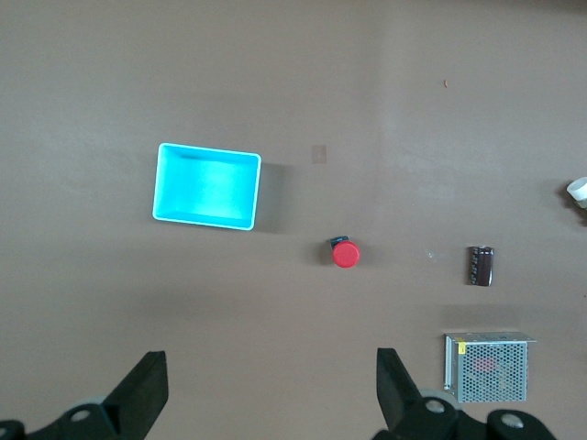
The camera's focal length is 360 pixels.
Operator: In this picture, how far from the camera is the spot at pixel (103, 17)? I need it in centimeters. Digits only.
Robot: 55.5
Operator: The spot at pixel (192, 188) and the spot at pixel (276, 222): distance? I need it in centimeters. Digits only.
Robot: 14.7
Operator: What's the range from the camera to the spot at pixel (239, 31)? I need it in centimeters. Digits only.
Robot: 55.8
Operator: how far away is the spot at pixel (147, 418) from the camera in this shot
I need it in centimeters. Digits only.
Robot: 13.0
